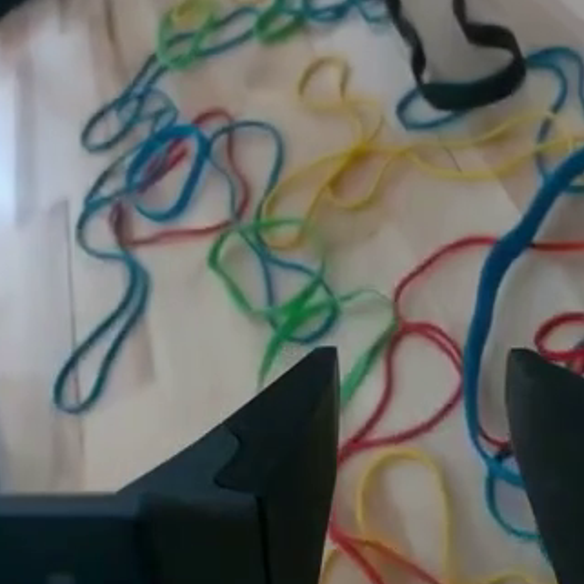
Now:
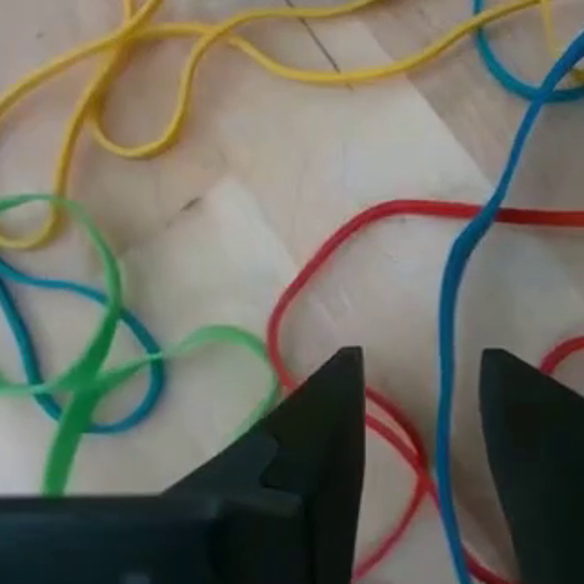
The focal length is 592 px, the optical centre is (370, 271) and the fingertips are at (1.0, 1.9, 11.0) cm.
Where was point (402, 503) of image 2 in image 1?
[447, 394]
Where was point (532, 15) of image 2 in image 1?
[564, 148]
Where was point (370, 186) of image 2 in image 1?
[465, 229]
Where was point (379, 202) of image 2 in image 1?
[467, 236]
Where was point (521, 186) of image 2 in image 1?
[546, 233]
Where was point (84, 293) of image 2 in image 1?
[304, 271]
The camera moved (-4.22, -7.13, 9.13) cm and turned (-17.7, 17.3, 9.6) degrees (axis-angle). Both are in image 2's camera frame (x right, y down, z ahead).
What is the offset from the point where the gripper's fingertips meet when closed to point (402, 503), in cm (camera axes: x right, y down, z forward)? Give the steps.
In image 1: (447, 394)
Lens distortion: small
With the camera's turn undone = (447, 394) rotated by (17.7, -17.3, -9.6) degrees = (270, 209)
Parallax in y = 209 - 503 = -294 px
Pixels from centre = 209 - 271 = -62 px
Depth = (focal length · move down - pixels from centre · move ahead) / parallax = (592 · (-7.13) - (-62) · 9.13) / (-294) = (-4220.96 - (-566.06)) / (-294) = -3654.9 / (-294) = 12.4 cm
Right of the camera = (x - centre x) · depth / focal length = (402 - 370) · 12.4 / 592 = 0.7 cm
Down from the camera = (y - centre y) · depth / focal length = (503 - 271) · 12.4 / 592 = 4.9 cm
Offset = (right, down, depth) - fingertips = (0.7, 4.9, 12.4) - (1.0, 1.9, 11.0) = (-0.3, 3.0, 1.4) cm
Would closing now pinch that exact spot? no
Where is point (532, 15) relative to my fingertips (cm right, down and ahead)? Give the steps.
In image 1: (564, 148)
Lens distortion: small
With the camera's turn undone = (564, 148) rotated by (17.7, -17.3, -9.6) degrees = (349, -71)
Parallax in x = 349 - 532 = -183 px
Pixels from centre = 349 - 370 = -21 px
Depth = (focal length · move right - pixels from centre · move ahead) / parallax = (592 · (-4.22) - (-21) · 9.13) / (-183) = (-2498.24 - (-191.73)) / (-183) = -2306.51 / (-183) = 12.6 cm
Right of the camera = (x - centre x) · depth / focal length = (532 - 370) · 12.6 / 592 = 3.4 cm
Down from the camera = (y - centre y) · depth / focal length = (15 - 271) · 12.6 / 592 = -5.4 cm
Offset = (right, down, depth) - fingertips = (3.4, -5.4, 12.6) - (1.0, 1.9, 11.0) = (2.4, -7.3, 1.6) cm
Would closing now pinch that exact spot? no
